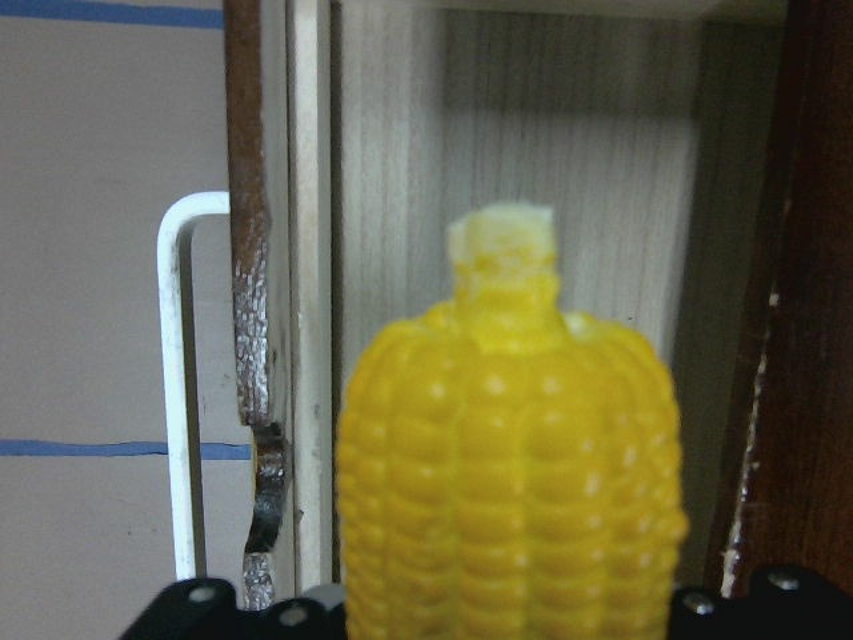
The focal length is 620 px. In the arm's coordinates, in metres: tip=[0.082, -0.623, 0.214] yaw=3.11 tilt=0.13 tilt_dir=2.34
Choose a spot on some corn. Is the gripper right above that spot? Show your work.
Corn: at (515, 467)
Where the gripper would land: (415, 344)
Error right in the picture ≈ -0.007 m (measured parallel to the ground, though from here the point appears right of the landing spot)
Error up in the picture ≈ 0.052 m (measured parallel to the ground, though from here the point appears below the landing spot)
Picture right, in the arm's axes = (cos(yaw), sin(yaw)) = (cos(3.11), sin(3.11)) = (-1.000, 0.032)
Picture up, in the arm's axes = (-sin(yaw), cos(yaw)) = (-0.032, -1.000)
Move = error right × picture right + error up × picture up = -0.007 × (-1.000, 0.032) + 0.052 × (-0.032, -1.000) = (0.005, -0.052) m
Target = tip + move = (0.082, -0.623) + (0.005, -0.052) = (0.087, -0.675) m
Length of the move = √(0.005² + (-0.052)²) = 0.052 m
Lined up (within 0.02 m)? 0.052 ≥ 0.02, so no
